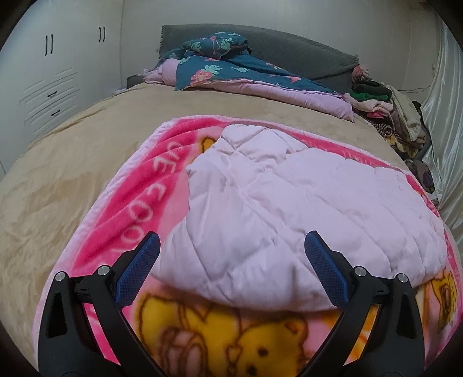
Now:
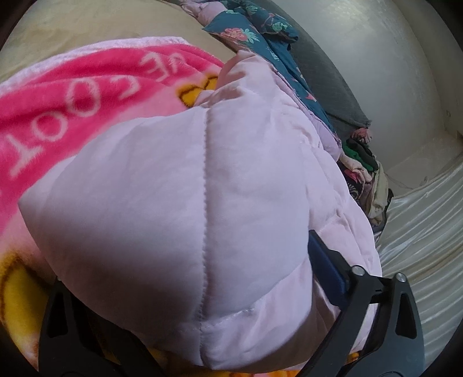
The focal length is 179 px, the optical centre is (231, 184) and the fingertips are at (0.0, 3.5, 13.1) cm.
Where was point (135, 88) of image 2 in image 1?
[163, 188]
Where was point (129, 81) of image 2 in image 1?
[157, 188]
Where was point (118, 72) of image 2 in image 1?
[147, 184]
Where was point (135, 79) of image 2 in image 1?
[159, 184]
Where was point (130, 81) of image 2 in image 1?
[158, 187]
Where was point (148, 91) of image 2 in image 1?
[171, 184]
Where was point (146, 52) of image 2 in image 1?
[153, 160]
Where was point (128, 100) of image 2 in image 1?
[164, 197]
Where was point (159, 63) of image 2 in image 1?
[165, 161]
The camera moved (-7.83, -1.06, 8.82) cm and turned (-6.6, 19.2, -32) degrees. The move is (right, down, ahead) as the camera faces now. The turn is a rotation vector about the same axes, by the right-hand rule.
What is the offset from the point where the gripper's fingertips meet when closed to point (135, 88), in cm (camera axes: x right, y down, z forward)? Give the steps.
Match in image 1: (163, 188)
Lens distortion: too large to triangulate
Depth by eye ≈ 14.4 cm
Right of the camera ≈ -9.8 cm
Down from the camera ≈ -9.8 cm
From the fingertips = (right, down, depth) - fingertips = (-9.8, -9.8, 14.4) - (0.0, 3.5, 13.1) = (-9.8, -13.3, 1.3) cm
If I closed now, would that point be between the fingertips? no
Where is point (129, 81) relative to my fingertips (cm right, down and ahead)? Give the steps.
Match in image 1: (157, 188)
Lens distortion: too large to triangulate
Depth by eye ≈ 13.6 cm
Right of the camera ≈ -10.3 cm
Down from the camera ≈ -10.4 cm
From the fingertips = (right, down, depth) - fingertips = (-10.3, -10.4, 13.6) - (0.0, 3.5, 13.1) = (-10.3, -13.9, 0.5) cm
If I closed now, would that point be between the fingertips? no
